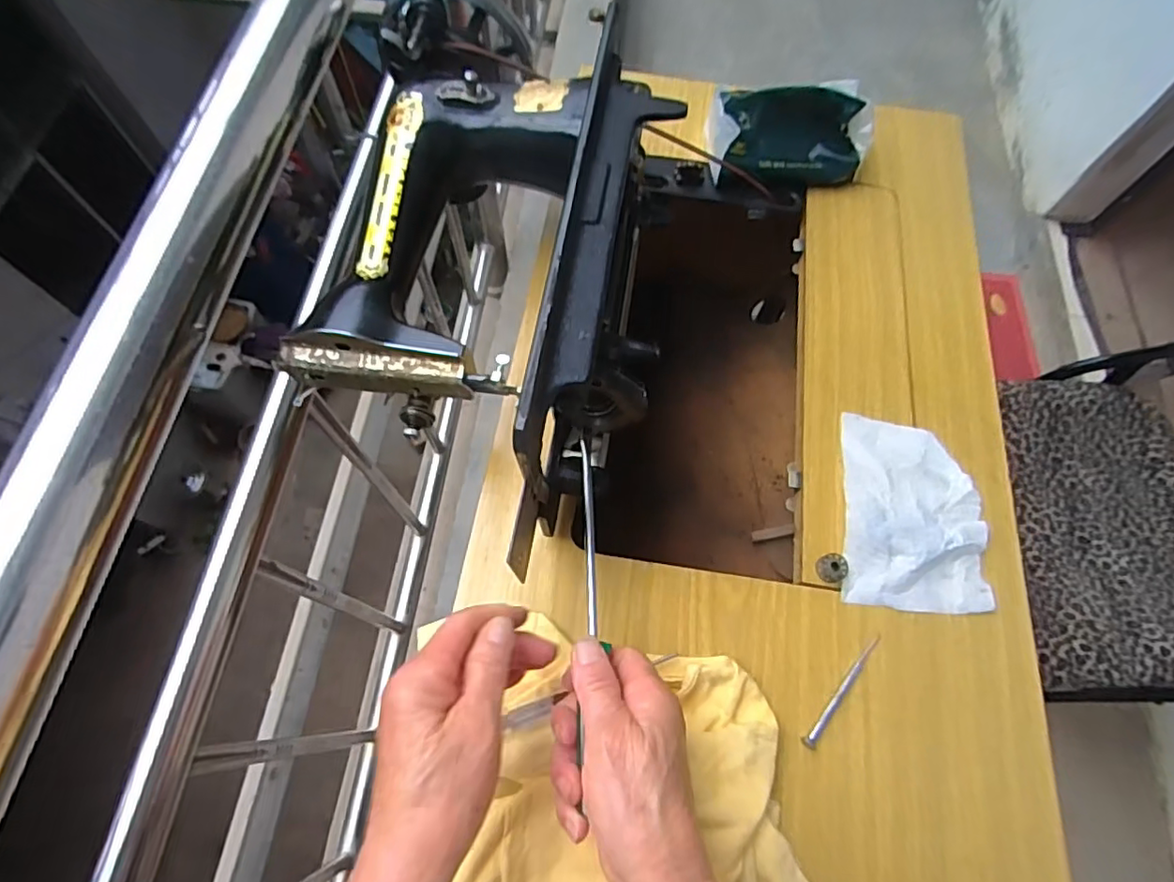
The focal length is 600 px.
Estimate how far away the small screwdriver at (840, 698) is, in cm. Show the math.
Edges: (879, 638), (806, 747)
Actual size parallel to the image plane ≈ 9.3 cm
Size in the image = √((879 − 806)² + (747 − 638)²) = 131 px
Distance = focal length × actual size ÷ size in the image = 600 × 9.3 ÷ 131 = 42.6 cm
